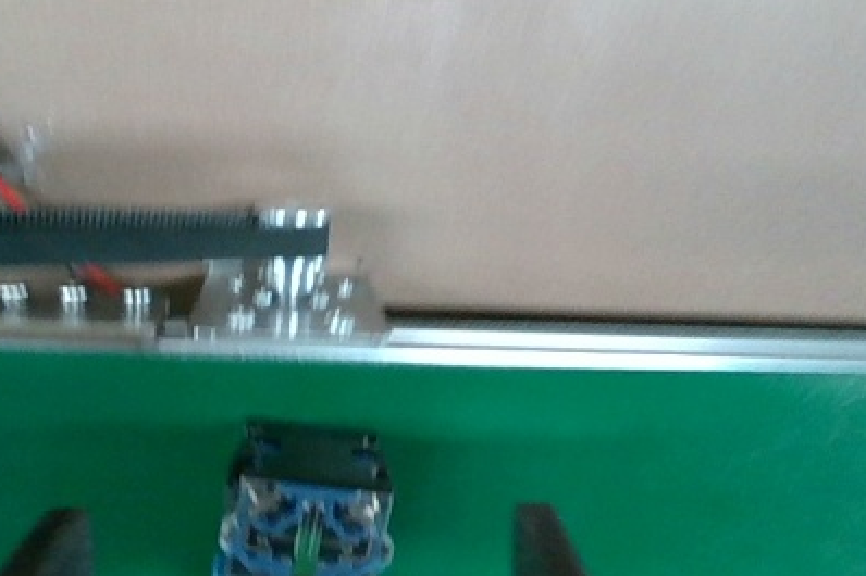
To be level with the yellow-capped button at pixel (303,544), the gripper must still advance 1 centimeter.
